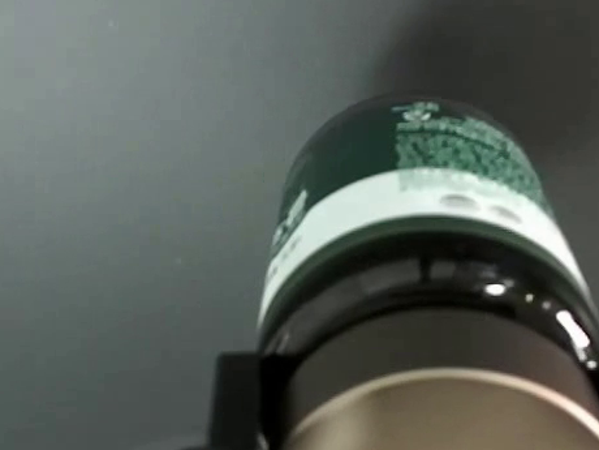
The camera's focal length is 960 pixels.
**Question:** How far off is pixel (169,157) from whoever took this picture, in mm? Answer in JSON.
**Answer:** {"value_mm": 319}

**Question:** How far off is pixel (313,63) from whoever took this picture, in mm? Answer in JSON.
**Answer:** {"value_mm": 302}

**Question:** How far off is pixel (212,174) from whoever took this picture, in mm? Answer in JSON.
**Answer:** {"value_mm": 321}

